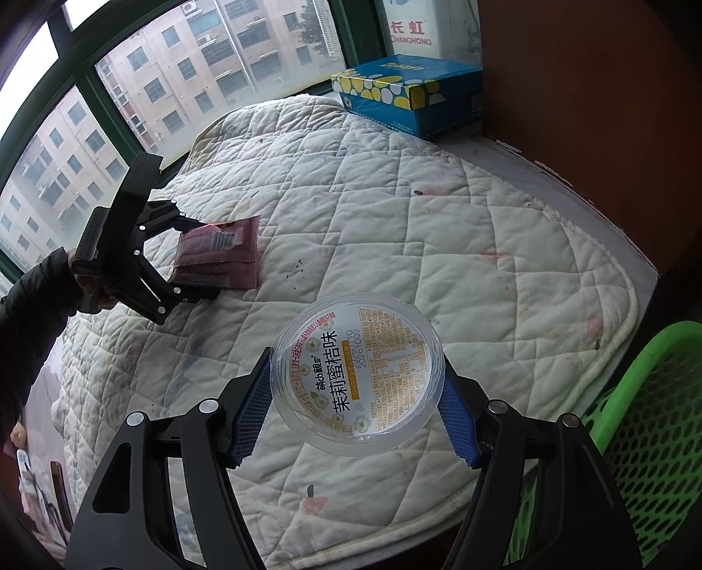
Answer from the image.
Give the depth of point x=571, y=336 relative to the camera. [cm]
It's 14.5 cm away.
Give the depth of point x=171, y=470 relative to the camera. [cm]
It's 15.8 cm away.
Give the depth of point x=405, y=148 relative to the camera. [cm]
It's 30.6 cm away.
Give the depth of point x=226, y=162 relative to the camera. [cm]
It's 43.2 cm away.
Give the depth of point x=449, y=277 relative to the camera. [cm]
It's 20.1 cm away.
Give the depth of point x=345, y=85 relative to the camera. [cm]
It's 35.7 cm away.
